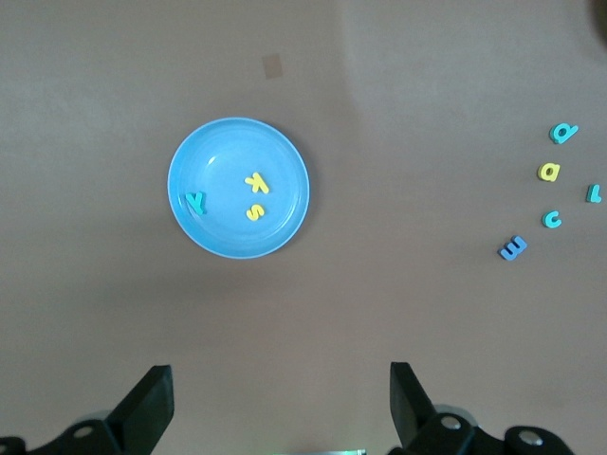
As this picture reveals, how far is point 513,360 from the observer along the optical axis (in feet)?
1.983

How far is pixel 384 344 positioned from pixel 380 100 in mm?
376

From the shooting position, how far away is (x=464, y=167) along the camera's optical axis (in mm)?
529

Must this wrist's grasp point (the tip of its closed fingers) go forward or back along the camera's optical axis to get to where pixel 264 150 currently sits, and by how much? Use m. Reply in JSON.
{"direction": "forward", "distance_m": 0.352}

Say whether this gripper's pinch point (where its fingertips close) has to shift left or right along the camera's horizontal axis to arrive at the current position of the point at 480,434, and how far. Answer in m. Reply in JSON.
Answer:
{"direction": "right", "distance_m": 0.060}

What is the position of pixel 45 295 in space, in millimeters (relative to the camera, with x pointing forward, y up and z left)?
(575, -100, 412)

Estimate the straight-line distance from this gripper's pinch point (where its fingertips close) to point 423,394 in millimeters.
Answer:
65

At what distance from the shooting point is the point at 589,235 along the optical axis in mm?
554

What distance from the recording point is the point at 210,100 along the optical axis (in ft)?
1.663

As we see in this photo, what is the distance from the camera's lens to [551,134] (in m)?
0.516

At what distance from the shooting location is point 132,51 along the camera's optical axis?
1.613ft

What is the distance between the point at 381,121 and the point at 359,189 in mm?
99

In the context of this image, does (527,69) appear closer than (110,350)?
Yes

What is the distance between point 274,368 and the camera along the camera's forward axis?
1.990 ft

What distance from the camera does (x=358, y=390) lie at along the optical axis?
2.024 ft

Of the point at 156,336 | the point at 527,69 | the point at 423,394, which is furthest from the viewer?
the point at 156,336

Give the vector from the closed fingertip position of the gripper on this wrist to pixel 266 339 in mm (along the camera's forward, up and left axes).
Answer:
(430, -113, 54)

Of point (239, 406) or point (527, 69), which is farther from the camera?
point (239, 406)

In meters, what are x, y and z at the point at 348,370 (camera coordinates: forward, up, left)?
(0.607, -0.229, -0.070)

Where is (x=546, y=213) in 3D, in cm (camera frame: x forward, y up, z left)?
(54.5, 2.7, -35.9)

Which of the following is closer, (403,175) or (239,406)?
(403,175)

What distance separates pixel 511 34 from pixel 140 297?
2.151 feet

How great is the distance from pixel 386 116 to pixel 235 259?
303mm

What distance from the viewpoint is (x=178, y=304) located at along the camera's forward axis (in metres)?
0.579

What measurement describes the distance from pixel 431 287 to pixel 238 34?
46.0 cm

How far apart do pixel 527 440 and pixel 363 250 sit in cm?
46.7

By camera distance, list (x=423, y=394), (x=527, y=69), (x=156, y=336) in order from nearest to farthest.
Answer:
1. (x=423, y=394)
2. (x=527, y=69)
3. (x=156, y=336)
